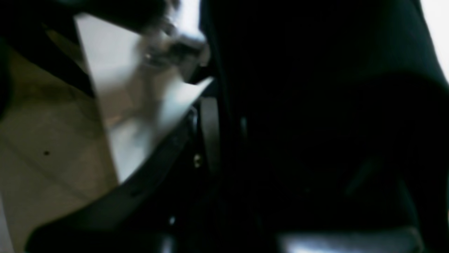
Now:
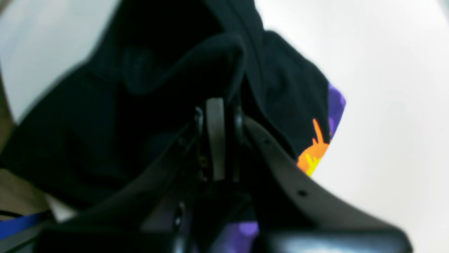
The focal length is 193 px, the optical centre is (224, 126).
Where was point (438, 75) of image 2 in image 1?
out of view
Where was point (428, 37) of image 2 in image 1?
out of view
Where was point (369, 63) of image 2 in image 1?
out of view
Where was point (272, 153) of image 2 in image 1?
on the gripper
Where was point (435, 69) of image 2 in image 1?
out of view
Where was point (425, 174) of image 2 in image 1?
out of view
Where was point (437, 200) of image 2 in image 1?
out of view
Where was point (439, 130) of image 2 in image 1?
out of view
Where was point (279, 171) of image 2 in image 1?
on the gripper
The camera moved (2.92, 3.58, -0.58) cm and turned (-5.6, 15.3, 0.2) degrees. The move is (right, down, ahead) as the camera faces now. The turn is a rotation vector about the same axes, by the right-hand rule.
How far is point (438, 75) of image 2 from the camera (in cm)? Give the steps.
In image 1: out of view, so can't triangulate
Depth ≈ 28.0 cm
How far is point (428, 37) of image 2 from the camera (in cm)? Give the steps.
In image 1: out of view, so can't triangulate
Depth ≈ 28.4 cm
